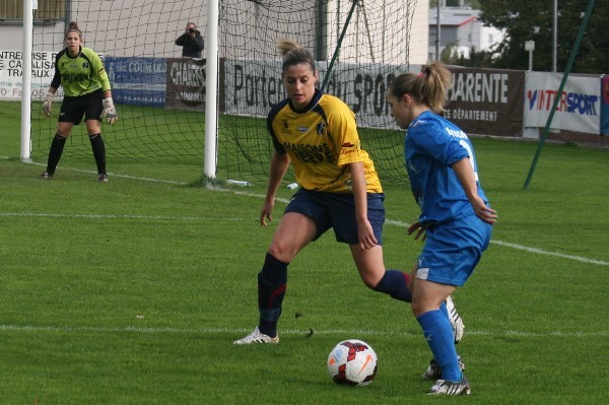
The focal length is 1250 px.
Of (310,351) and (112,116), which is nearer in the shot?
(310,351)

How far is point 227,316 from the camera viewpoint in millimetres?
8352

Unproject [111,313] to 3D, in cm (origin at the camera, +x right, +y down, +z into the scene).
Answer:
(-128, 73, 826)

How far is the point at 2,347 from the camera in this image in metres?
7.09

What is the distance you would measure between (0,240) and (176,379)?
5371mm

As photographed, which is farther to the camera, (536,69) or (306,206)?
(536,69)

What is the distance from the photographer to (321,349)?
7.35 meters

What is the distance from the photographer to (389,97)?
21.3 ft

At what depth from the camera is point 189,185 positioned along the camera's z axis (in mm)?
16547

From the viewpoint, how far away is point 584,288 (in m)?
9.90

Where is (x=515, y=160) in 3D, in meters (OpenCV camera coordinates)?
(3.95, -0.78, 23.47)

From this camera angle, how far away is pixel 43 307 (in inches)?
329

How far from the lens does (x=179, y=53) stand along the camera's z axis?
3169 cm

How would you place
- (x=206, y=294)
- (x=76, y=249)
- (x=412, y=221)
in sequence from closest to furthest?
(x=206, y=294) → (x=76, y=249) → (x=412, y=221)

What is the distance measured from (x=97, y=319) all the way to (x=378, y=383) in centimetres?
226

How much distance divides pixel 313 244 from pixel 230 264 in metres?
1.66

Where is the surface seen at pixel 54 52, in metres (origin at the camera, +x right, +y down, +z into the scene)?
(-5.71, -3.43, 28.56)

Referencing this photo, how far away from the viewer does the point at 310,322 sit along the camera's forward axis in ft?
27.0

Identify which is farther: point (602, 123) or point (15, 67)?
point (15, 67)

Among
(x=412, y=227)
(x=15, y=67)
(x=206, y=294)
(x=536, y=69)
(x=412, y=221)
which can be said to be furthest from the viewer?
(x=536, y=69)

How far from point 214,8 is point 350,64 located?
946 centimetres

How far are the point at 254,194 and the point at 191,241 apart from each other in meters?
4.15

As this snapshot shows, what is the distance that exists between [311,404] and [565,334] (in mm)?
2580
